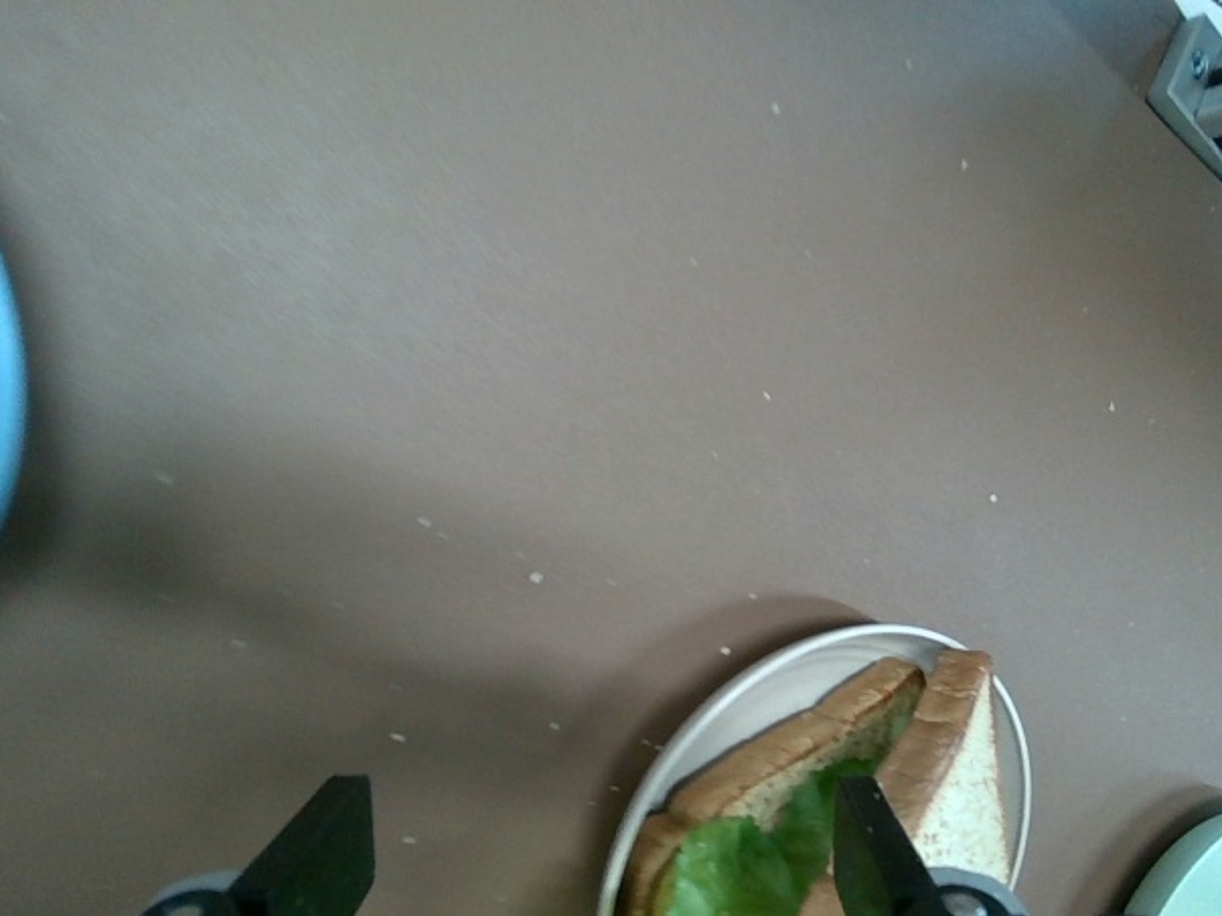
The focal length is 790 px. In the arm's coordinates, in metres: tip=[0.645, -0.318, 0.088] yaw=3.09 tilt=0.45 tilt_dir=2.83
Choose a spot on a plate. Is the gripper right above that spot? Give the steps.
Plate: pixel (791, 679)
Going straight down, the gripper lands at: (492, 637)
Gap right in the image ≈ 0.108 m
Gap up in the image ≈ -0.032 m
Image right, in the arm's axes = (cos(yaw), sin(yaw)) = (cos(3.09), sin(3.09)) = (-0.999, 0.052)
Image up, in the arm's axes = (-sin(yaw), cos(yaw)) = (-0.052, -0.999)
Move = gap right * image right + gap up * image up = 0.108 * (-0.999, 0.052) + (-0.032) * (-0.052, -0.999) = (-0.106, 0.038) m
Goal = tip + move = (0.645, -0.318) + (-0.106, 0.038) = (0.539, -0.280) m
Length of the move = sqrt((-0.106)^2 + 0.038^2) = 0.113 m
Lined up (within 0.02 m)? 0.113 >= 0.02, so no
